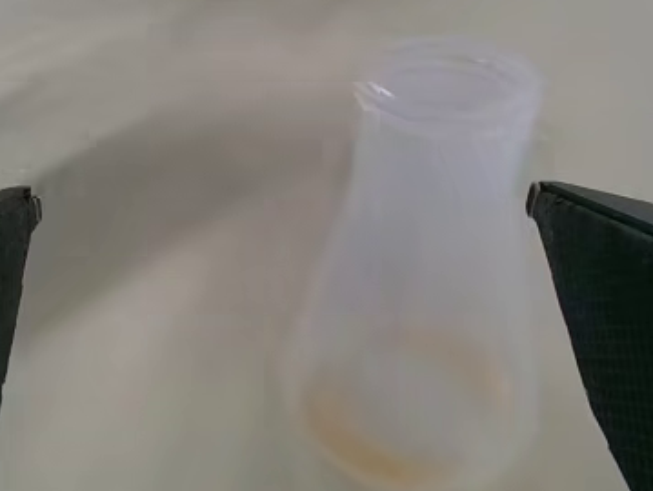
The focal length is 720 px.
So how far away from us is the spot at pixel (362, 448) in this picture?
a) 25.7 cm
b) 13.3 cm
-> a
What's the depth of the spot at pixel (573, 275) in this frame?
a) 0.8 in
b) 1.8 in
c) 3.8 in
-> c
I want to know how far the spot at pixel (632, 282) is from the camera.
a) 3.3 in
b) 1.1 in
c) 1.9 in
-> a
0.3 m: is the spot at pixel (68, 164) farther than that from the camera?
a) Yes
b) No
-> a
